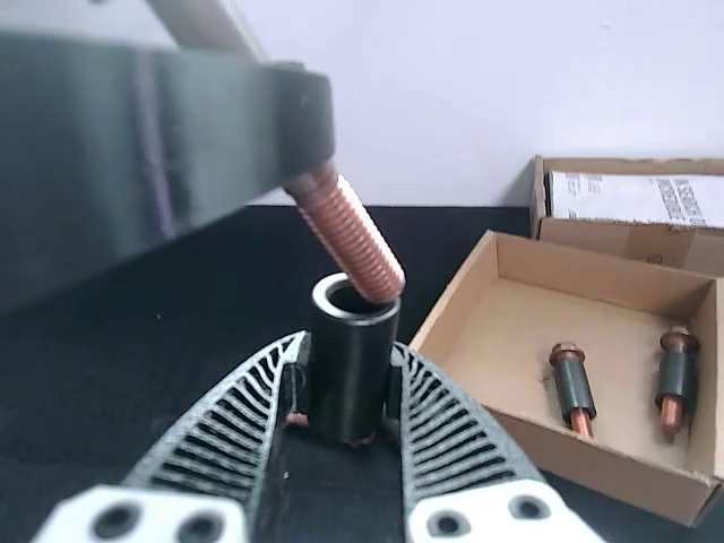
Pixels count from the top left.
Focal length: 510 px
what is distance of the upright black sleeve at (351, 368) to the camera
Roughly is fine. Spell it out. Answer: eleven centimetres
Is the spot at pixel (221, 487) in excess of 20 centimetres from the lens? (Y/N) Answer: N
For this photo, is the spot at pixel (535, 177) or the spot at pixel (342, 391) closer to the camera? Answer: the spot at pixel (342, 391)
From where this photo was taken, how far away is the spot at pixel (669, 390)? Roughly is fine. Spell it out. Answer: twenty-eight centimetres
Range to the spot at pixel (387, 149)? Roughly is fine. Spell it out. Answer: forty-eight centimetres
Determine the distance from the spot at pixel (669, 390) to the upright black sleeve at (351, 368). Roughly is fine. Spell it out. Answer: twenty-four centimetres
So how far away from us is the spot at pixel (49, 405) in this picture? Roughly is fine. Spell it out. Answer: thirty-four centimetres
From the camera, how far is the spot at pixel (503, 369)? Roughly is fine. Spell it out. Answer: thirty-two centimetres
